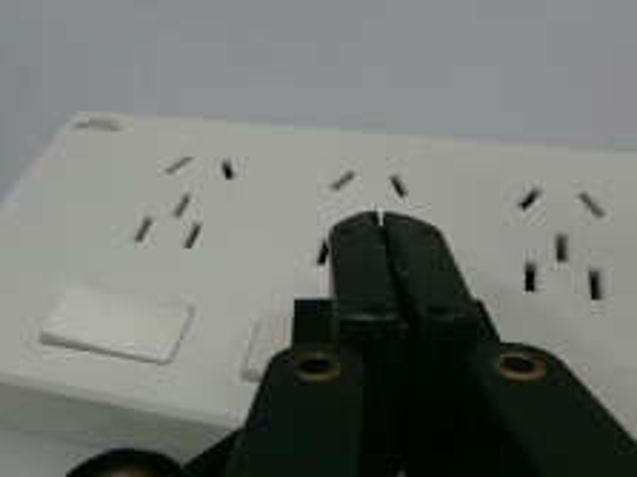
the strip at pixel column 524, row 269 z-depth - 12.7 cm
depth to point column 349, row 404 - 6.4 cm
